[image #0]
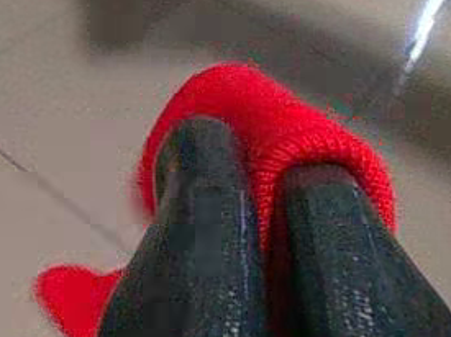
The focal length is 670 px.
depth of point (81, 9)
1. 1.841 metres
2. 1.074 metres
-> 2
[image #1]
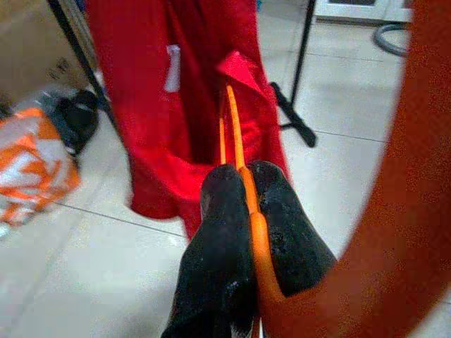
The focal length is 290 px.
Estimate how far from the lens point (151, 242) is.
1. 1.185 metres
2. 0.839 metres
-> 2
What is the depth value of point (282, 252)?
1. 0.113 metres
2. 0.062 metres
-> 2
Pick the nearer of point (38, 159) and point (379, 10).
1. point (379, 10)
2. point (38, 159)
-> 2
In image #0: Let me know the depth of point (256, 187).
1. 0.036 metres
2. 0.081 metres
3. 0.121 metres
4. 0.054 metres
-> 2
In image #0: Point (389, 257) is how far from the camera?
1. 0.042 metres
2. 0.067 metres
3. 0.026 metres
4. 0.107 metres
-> 2
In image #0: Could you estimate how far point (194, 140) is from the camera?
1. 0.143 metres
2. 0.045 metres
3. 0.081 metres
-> 3
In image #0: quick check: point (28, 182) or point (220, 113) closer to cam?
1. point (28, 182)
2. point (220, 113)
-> 2
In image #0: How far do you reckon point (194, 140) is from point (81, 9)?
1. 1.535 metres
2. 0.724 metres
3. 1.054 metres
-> 3
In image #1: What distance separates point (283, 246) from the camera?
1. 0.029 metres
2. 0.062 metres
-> 2
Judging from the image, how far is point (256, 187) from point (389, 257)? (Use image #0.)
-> 0.020 metres.
